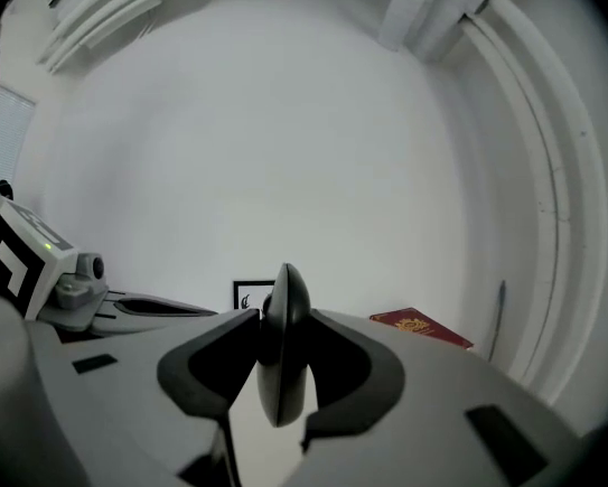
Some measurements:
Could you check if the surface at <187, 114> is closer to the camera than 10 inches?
no
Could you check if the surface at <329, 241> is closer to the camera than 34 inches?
yes
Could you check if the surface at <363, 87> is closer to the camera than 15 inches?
no
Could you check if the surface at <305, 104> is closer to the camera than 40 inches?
yes
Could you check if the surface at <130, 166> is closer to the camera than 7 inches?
no
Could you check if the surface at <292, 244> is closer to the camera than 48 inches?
yes
